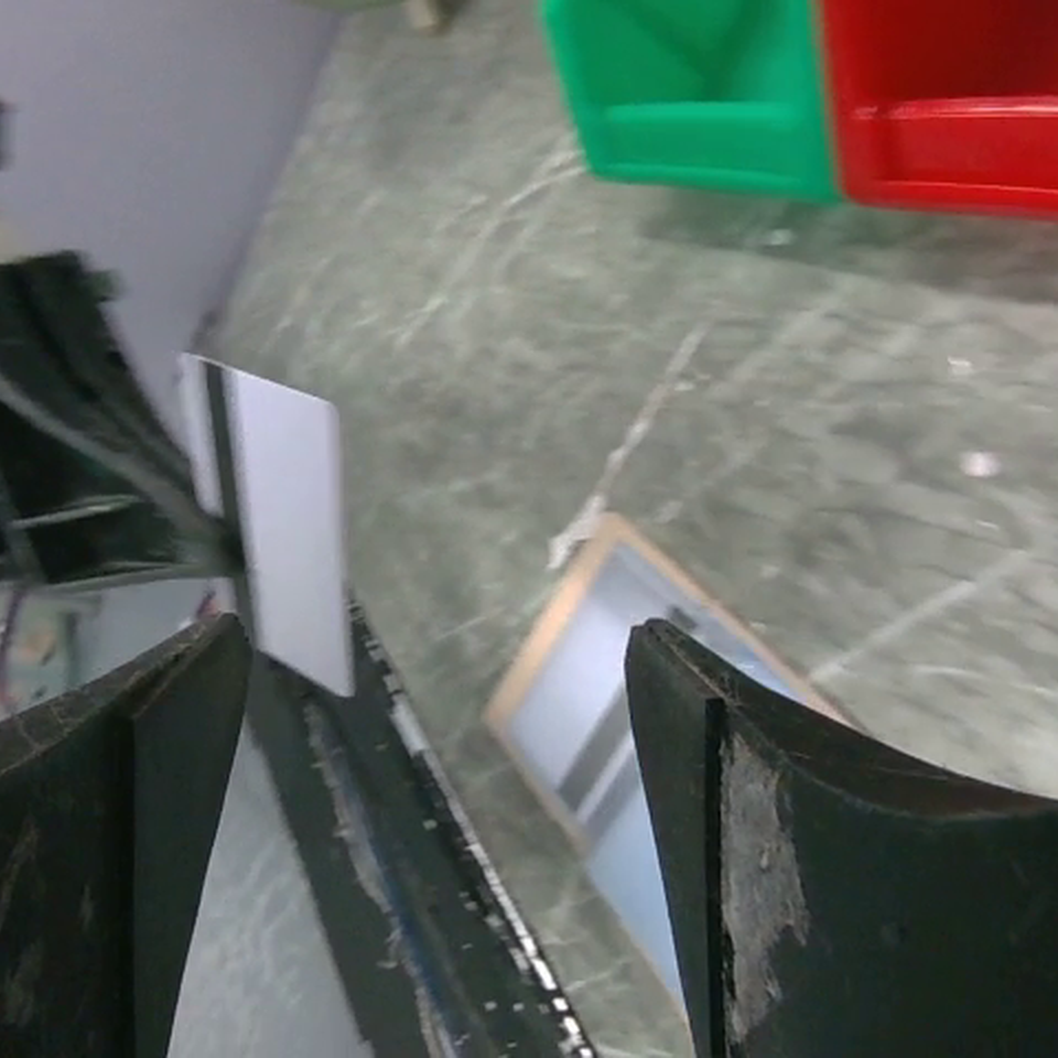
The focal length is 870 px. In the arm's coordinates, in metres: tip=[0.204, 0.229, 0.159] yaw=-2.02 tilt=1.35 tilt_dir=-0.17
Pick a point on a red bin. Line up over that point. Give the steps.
Red bin: pixel (970, 104)
Where the gripper would land: (888, 699)
Gap right in the picture ~ 0.066 m
Gap up in the picture ~ 0.131 m
Picture right, in the arm's axes = (cos(yaw), sin(yaw)) = (cos(-2.02), sin(-2.02)) = (-0.434, -0.901)
Picture up, in the arm's axes = (-sin(yaw), cos(yaw)) = (0.901, -0.434)
Move = gap right * picture right + gap up * picture up = 0.066 * (-0.434, -0.901) + 0.131 * (0.901, -0.434) = (0.089, -0.116) m
New position = tip + move = (0.204, 0.229) + (0.089, -0.116) = (0.293, 0.113) m
Length of the move = sqrt(0.089**2 + (-0.116)**2) = 0.146 m
Lined up before the move (within 0.02 m)? 0.146 >= 0.02, so no
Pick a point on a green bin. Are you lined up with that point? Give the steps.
Green bin: pixel (715, 109)
Where the gripper would land: (888, 699)
Gap right in the picture ~ -0.003 m
Gap up in the picture ~ 0.184 m
Picture right, in the arm's axes = (cos(yaw), sin(yaw)) = (cos(-2.02), sin(-2.02)) = (-0.434, -0.901)
Picture up, in the arm's axes = (-sin(yaw), cos(yaw)) = (0.901, -0.434)
Move = gap right * picture right + gap up * picture up = -0.003 * (-0.434, -0.901) + 0.184 * (0.901, -0.434) = (0.167, -0.077) m
New position = tip + move = (0.204, 0.229) + (0.167, -0.077) = (0.371, 0.152) m
Length of the move = sqrt(0.167**2 + (-0.077)**2) = 0.184 m
Lined up (within 0.02 m)? 0.184 >= 0.02, so no
